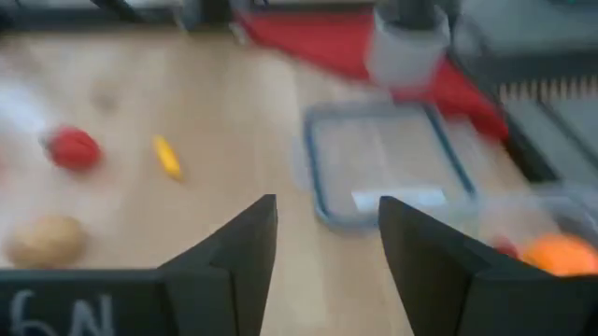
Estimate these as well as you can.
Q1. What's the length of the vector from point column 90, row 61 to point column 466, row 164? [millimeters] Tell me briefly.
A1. Roughly 558 mm.

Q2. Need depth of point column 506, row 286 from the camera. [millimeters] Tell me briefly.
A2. Around 52 mm.

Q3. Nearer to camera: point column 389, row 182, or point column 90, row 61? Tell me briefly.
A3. Point column 389, row 182 is the nearer one.

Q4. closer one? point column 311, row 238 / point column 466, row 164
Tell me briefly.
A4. It looks like point column 311, row 238 is nearer.

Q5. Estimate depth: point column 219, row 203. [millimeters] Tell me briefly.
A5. Maybe 315 mm.

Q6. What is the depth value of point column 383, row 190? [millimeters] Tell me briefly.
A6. Somewhere near 320 mm.

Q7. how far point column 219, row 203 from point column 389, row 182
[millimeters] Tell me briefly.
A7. I'd say 182 mm.

